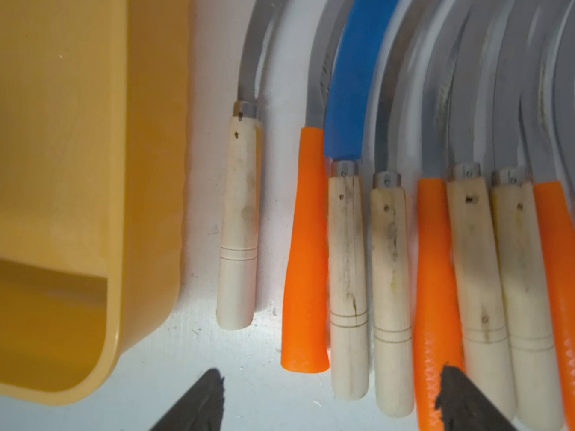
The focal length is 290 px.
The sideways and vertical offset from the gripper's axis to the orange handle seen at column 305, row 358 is 0.4 centimetres left and 6.4 centimetres down.
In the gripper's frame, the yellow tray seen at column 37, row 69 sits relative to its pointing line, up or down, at 8.1 centimetres up.
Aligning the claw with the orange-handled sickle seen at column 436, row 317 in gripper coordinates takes 6.9 centimetres right and 3.2 centimetres down.
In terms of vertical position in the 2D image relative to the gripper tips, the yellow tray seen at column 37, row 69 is further up.
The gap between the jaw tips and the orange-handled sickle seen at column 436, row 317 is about 9.6 centimetres.
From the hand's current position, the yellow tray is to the left.
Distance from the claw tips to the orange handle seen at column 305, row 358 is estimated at 8.6 centimetres.
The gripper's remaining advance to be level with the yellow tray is 16.4 centimetres.
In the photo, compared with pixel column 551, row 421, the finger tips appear higher.
